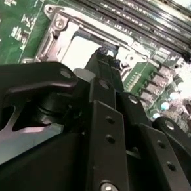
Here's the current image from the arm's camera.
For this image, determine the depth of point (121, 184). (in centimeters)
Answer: around 6.8 cm
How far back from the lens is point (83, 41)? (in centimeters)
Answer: around 22.0 cm
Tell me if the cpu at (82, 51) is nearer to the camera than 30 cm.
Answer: yes
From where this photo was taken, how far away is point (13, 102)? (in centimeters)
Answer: around 9.1 cm
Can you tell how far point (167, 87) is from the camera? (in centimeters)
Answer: around 25.7 cm
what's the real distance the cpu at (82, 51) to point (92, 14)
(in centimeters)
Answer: around 3.3 cm
